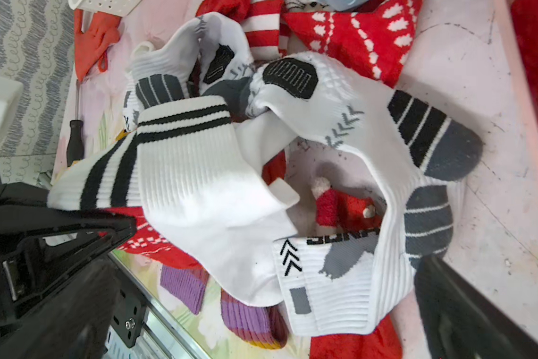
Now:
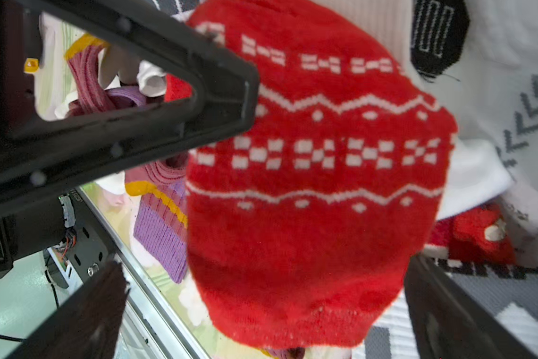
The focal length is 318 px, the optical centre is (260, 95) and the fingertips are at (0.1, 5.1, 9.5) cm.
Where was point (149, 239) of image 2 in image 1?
[172, 284]
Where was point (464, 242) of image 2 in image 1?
[349, 221]
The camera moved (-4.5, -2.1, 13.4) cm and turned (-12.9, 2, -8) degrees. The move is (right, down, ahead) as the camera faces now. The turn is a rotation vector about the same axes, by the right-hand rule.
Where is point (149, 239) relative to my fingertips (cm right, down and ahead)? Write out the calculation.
Same point in image 1: (172, 284)
Lens distortion: small, but non-square pixels can throw off triangulation
Estimated depth ≈ 31.5 cm
Right of the camera ≈ -11.0 cm
Down from the camera ≈ 13.3 cm
From the fingertips = (right, down, depth) - fingertips = (-11.0, 13.3, 31.5) - (0.1, 5.1, 9.5) = (-11.1, 8.2, 22.0) cm
Between the fingers? no
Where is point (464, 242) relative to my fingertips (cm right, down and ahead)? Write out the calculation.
Same point in image 1: (349, 221)
Lens distortion: small
Corrected for the turn = (349, 221) rotated by (12.9, -2, 8) degrees = (320, 153)
Parallax in x = 320 - 464 = -144 px
Pixels from centre = 320 - 260 = 60 px
Depth = (focal length × move right - pixels from centre × move ahead) / parallax = (318 × (-4.5) - 60 × 13.4) / (-144) = (-1431 - 804) / (-144) = -2235 / (-144) = 15.5 cm
Right of the camera ≈ 10.0 cm
Down from the camera ≈ 6.7 cm
From the fingertips = (right, down, depth) - fingertips = (10.0, 6.7, 15.5) - (0.1, 5.1, 9.5) = (9.9, 1.6, 6.0) cm
Between the fingers? no
